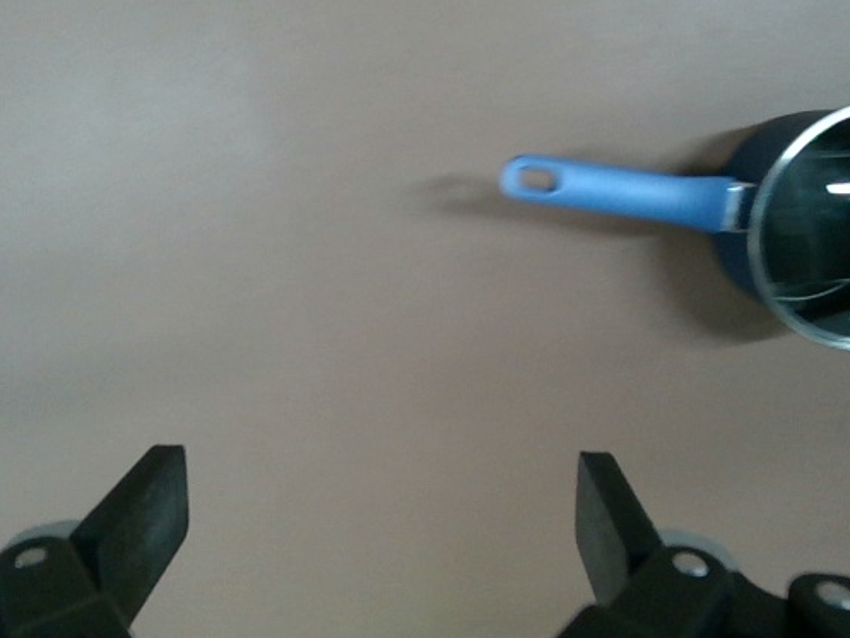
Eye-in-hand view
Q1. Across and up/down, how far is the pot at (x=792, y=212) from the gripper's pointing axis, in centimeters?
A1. right 27.3; up 5.3

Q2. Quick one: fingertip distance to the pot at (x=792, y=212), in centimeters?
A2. 41.9

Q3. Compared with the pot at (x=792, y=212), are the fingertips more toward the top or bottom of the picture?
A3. bottom

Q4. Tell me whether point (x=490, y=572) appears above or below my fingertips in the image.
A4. below

